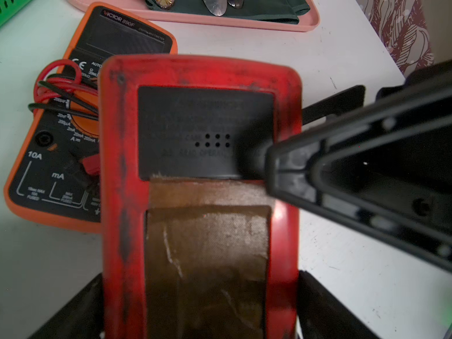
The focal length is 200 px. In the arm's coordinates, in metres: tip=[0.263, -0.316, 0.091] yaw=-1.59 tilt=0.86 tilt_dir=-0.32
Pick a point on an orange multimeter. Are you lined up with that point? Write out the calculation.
Orange multimeter: pixel (51, 194)
Where the gripper would land if lowered straight down: (173, 264)
Gap right in the picture ~ -0.085 m
Gap up in the picture ~ 0.043 m
Picture right, in the arm's axes = (cos(yaw), sin(yaw)) = (cos(-1.59), sin(-1.59)) = (-0.019, -1.000)
Picture up, in the arm's axes = (-sin(yaw), cos(yaw)) = (1.000, -0.019)
Move = gap right * picture right + gap up * picture up = -0.085 * (-0.019, -1.000) + 0.043 * (1.000, -0.019) = (0.045, 0.084) m
Goal = tip + move = (0.263, -0.316) + (0.045, 0.084) = (0.308, -0.232) m
Length of the move = sqrt(0.045**2 + 0.084**2) = 0.095 m
Lined up (within 0.02 m)? 0.095 >= 0.02, so no
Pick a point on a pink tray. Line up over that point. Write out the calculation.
Pink tray: pixel (210, 19)
Where the gripper would land if lowered straight down: (173, 264)
Gap right in the picture ~ 0.033 m
Gap up in the picture ~ 0.273 m
Picture right, in the arm's axes = (cos(yaw), sin(yaw)) = (cos(-1.59), sin(-1.59)) = (-0.019, -1.000)
Picture up, in the arm's axes = (-sin(yaw), cos(yaw)) = (1.000, -0.019)
Move = gap right * picture right + gap up * picture up = 0.033 * (-0.019, -1.000) + 0.273 * (1.000, -0.019) = (0.272, -0.038) m
Goal = tip + move = (0.263, -0.316) + (0.272, -0.038) = (0.535, -0.354) m
Length of the move = sqrt(0.272**2 + (-0.038)**2) = 0.275 m
Lined up before the move (within 0.02 m)? 0.275 >= 0.02, so no
